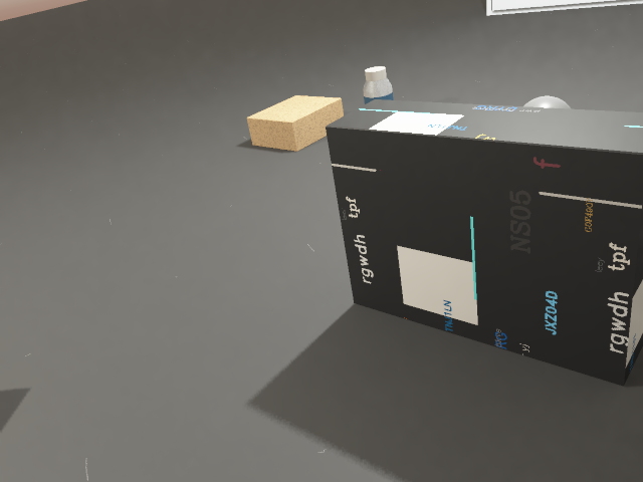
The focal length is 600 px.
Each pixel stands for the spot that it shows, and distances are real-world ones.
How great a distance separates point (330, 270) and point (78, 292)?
0.838ft

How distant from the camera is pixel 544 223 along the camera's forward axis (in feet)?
1.177

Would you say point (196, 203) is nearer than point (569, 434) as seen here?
No

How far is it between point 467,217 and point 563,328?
0.308ft

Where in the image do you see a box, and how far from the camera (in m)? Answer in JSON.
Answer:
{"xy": [294, 122], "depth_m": 0.851}

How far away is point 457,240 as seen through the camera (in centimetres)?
40.5

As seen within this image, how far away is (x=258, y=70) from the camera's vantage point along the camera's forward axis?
1.420 metres

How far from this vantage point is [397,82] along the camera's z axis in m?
1.118

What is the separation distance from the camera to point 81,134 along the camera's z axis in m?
1.159

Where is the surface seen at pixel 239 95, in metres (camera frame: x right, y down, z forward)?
(-0.168, -0.298, 1.228)

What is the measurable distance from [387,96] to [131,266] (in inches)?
17.54

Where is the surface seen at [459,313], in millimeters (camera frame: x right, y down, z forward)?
(100, 53, 435)

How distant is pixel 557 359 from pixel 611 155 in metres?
0.151

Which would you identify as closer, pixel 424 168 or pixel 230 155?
pixel 424 168

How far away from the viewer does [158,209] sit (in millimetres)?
759

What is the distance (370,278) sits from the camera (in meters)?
0.478

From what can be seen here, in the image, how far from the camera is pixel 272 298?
53.3cm

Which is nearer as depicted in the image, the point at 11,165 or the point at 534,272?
the point at 534,272
